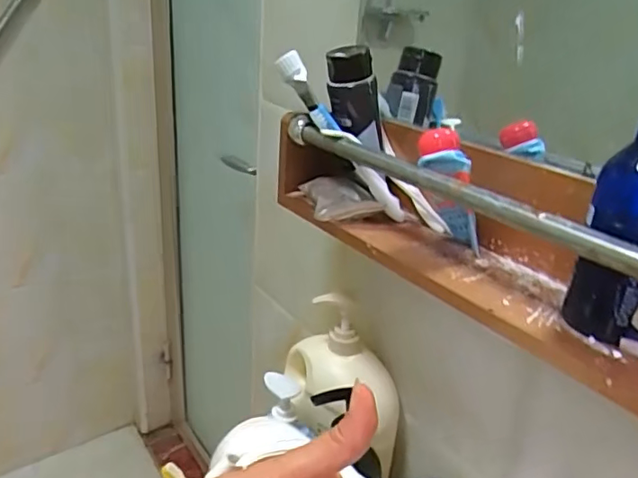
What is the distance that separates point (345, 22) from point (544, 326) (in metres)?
0.837

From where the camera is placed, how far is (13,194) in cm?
142.6

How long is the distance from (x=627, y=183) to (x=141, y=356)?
1.496m

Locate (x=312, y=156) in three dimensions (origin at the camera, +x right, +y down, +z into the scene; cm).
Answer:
(-0.6, -8.5, 56.7)

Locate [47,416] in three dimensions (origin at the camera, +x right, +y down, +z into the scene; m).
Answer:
(-0.754, 0.493, 1.533)

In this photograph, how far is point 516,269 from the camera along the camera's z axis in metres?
0.453

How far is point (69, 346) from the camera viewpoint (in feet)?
5.072

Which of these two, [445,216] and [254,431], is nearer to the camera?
[254,431]

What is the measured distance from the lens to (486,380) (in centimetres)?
60.5

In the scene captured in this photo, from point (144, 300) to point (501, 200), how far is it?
4.571 feet

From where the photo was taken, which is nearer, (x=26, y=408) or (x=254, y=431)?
(x=254, y=431)

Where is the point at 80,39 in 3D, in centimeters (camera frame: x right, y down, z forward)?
(-57.9, -48.6, 134.1)

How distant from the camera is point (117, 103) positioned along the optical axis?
146.7cm

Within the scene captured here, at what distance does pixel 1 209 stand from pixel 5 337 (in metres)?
0.343

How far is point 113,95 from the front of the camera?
1450mm

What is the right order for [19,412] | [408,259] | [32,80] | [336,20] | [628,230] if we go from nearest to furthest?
[628,230], [408,259], [336,20], [32,80], [19,412]

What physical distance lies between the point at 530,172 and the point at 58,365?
147.8 cm

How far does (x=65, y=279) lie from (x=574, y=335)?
1.487 m

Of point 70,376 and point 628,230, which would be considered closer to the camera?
point 628,230

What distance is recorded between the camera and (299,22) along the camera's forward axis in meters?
1.063

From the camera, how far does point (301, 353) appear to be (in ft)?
2.161

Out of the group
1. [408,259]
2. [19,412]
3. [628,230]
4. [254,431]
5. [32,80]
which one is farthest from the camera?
[19,412]

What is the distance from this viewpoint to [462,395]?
2.035ft
